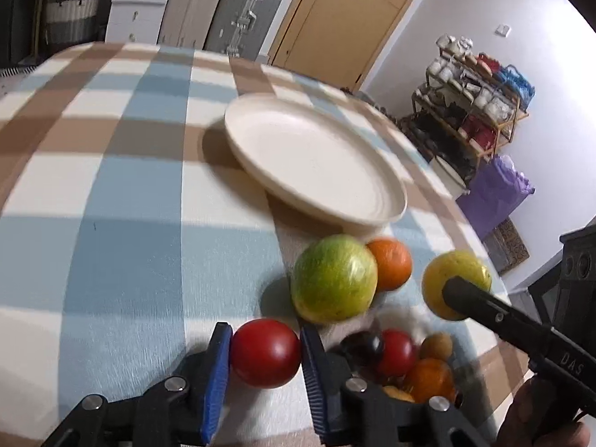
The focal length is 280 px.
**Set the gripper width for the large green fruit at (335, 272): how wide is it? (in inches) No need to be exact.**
2in.

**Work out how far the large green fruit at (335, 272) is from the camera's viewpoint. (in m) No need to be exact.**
0.13m.

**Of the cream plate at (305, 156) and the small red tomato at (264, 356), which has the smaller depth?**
The small red tomato.

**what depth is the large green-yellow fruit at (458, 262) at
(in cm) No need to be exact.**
15cm.

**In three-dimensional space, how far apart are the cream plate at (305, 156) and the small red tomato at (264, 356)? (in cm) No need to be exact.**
22cm.

